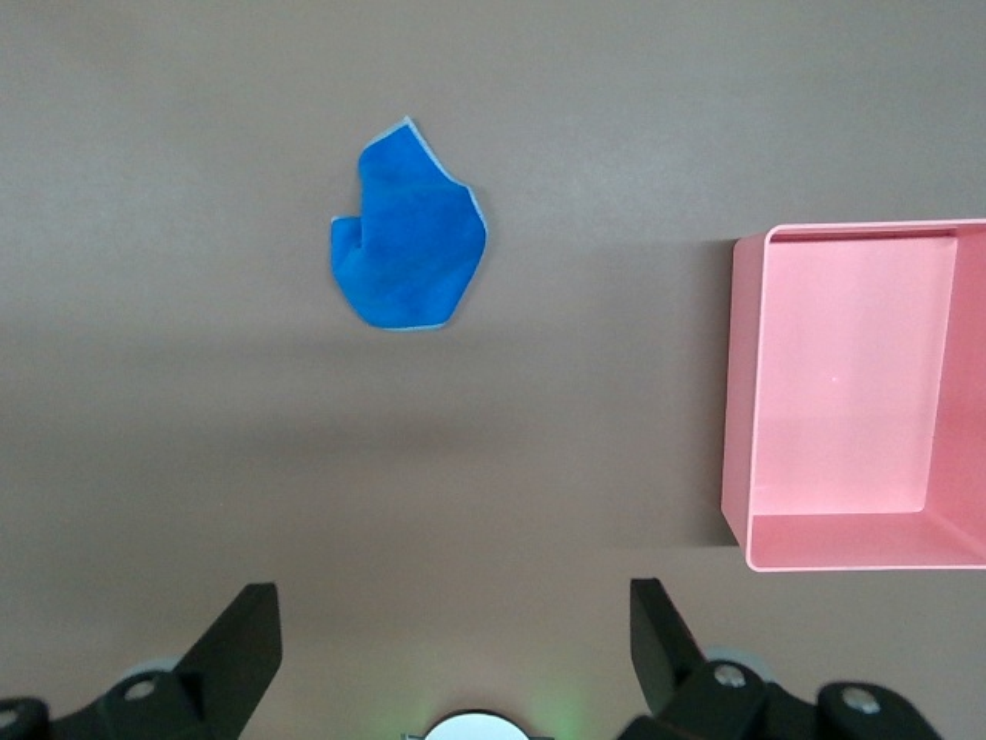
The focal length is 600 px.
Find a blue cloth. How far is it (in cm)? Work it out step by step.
Pixel: (405, 258)
Endpoints: (370, 322), (440, 163)
Span in pixels = sqrt((440 - 370)^2 + (322 - 163)^2) = 174 px
Actual span ≈ 17.4 cm
Depth = focal length * actual span / span in pixels = 600 * 17.4 / 174 = 60.0 cm
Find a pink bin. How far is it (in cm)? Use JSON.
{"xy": [854, 470], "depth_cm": 64.1}
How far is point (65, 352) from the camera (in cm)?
64.4
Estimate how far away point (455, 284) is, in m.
0.603
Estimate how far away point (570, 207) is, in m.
0.598
